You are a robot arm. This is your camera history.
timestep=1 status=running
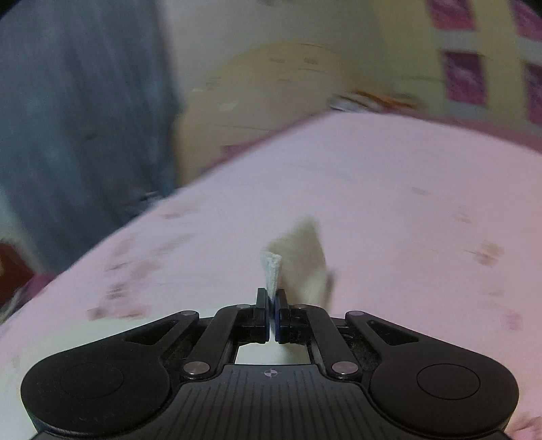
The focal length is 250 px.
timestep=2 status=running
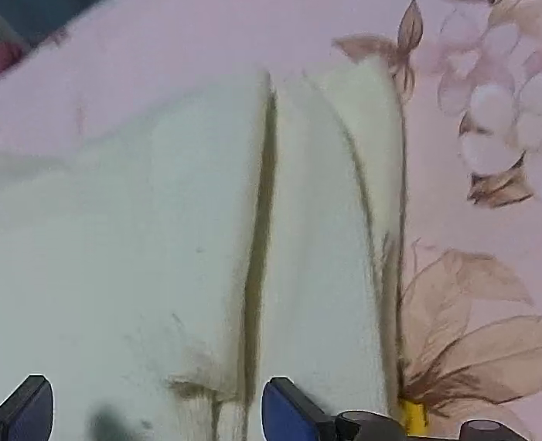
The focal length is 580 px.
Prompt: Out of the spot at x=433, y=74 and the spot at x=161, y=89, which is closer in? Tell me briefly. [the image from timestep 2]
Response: the spot at x=433, y=74

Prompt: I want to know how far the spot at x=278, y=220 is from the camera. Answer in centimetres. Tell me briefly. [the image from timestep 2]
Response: Somewhere near 18.0 cm.

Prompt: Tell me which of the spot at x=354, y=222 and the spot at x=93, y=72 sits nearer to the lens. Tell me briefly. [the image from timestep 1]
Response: The closer one is the spot at x=354, y=222.

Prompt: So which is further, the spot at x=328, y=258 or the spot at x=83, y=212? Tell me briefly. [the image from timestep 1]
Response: The spot at x=83, y=212, I'd say.

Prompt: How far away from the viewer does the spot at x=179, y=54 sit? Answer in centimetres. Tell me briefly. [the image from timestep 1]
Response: 114.8 cm from the camera.

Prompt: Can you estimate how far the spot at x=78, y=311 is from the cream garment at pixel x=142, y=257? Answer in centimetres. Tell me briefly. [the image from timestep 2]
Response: Best guess: 2.7 cm.

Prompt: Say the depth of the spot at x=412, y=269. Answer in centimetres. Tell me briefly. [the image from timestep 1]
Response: Its depth is about 22.3 cm.

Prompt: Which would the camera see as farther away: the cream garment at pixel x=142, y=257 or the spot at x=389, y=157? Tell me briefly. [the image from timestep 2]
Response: The spot at x=389, y=157 sits farther back.

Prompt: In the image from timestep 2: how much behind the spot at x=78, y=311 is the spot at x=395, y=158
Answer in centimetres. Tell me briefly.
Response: Approximately 4.9 cm.

